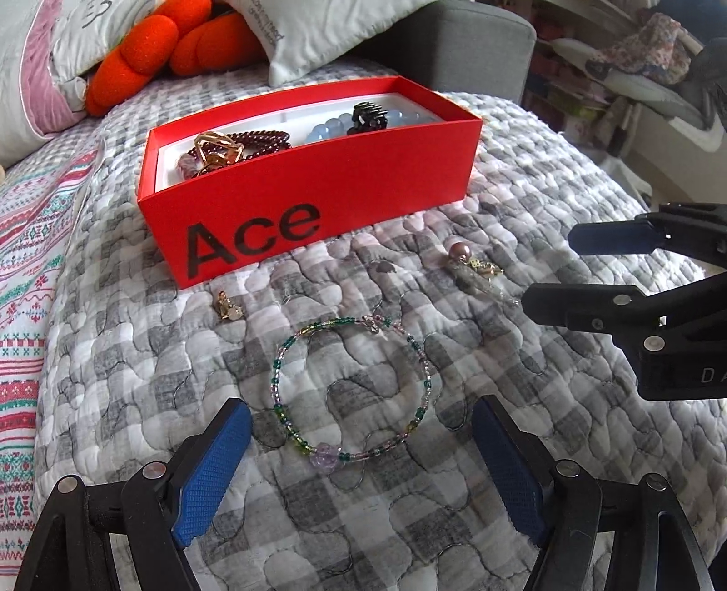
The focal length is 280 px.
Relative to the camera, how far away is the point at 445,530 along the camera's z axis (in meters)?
0.09

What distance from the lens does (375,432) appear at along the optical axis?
117mm

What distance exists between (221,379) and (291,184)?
0.297ft

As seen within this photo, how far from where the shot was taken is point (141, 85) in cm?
46.8

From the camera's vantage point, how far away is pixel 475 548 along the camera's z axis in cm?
8.9

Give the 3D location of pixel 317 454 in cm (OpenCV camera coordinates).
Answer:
(-1.6, 5.2, 11.0)

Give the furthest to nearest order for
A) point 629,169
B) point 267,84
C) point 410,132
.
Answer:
point 629,169
point 267,84
point 410,132

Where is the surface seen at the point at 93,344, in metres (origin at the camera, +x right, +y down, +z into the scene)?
(-0.141, 0.020, 0.132)

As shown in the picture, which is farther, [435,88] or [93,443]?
[435,88]

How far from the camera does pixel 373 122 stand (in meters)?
0.17

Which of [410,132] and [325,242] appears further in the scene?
[325,242]

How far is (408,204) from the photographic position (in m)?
0.19

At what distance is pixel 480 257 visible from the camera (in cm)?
17.4

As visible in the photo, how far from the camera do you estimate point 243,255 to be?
0.528ft

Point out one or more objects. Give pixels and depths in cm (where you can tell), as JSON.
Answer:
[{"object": "red Ace box", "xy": [314, 182], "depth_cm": 14.8}, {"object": "beaded bracelet", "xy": [352, 391]}]

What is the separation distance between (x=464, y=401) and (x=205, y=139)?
182 millimetres

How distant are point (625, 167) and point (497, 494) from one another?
1.24m

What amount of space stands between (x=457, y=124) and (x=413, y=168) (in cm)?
3.5
